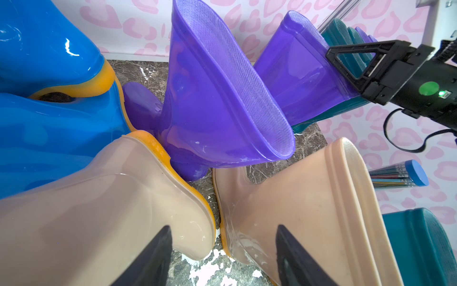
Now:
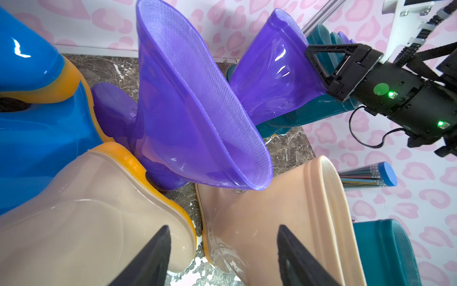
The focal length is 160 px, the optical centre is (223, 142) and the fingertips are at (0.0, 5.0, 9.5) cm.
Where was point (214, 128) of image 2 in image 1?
[240, 102]
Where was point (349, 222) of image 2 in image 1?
[375, 203]
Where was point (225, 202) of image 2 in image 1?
[242, 194]
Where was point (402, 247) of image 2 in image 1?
[437, 238]
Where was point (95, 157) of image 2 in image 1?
[128, 140]
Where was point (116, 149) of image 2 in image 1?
[145, 136]
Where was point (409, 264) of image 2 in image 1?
[445, 256]
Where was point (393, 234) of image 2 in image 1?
[426, 225]
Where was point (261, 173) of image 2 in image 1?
[283, 147]
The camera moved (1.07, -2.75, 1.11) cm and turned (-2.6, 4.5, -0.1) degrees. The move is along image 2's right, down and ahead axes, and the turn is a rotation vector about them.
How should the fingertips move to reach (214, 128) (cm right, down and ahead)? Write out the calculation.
In image 1: (240, 102)
Lens distortion: small
With the camera's turn undone = (240, 102) rotated by (2.6, -4.5, 0.1) degrees = (228, 94)
Disparity in y = 94 - 128 = -34 px
Pixels from centre = 94 - 142 = -48 px
Depth = (focal length · move down - pixels from centre · move ahead) / disparity = (160 · (-2.75) - (-48) · 1.11) / (-34) = (-440 - (-53.28)) / (-34) = -386.72 / (-34) = 11.4 cm
Right of the camera = (x - centre x) · depth / focal length = (214 - 223) · 11.4 / 160 = -0.6 cm
Down from the camera = (y - centre y) · depth / focal length = (128 - 142) · 11.4 / 160 = -1.0 cm
From the fingertips = (right, down, depth) - fingertips = (-0.6, -1.0, 11.4) - (0.0, 5.0, 9.5) = (-0.6, -6.0, 1.9) cm
Would the fingertips close on that exact spot? no
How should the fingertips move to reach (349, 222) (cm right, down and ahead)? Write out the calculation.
In image 1: (375, 203)
Lens distortion: small
With the camera's turn undone = (375, 203) rotated by (2.6, -4.5, 0.1) degrees = (351, 191)
Disparity in y = 191 - 222 = -31 px
Pixels from centre = 191 - 142 = 49 px
Depth = (focal length · move down - pixels from centre · move ahead) / disparity = (160 · (-2.75) - 49 · 1.11) / (-31) = (-440 - 54.39) / (-31) = -494.39 / (-31) = 15.9 cm
Right of the camera ≈ 12.6 cm
Down from the camera ≈ 7.5 cm
From the fingertips = (right, down, depth) - fingertips = (12.6, 7.5, 15.9) - (0.0, 5.0, 9.5) = (12.6, 2.5, 6.4) cm
Would the fingertips close on that exact spot? no
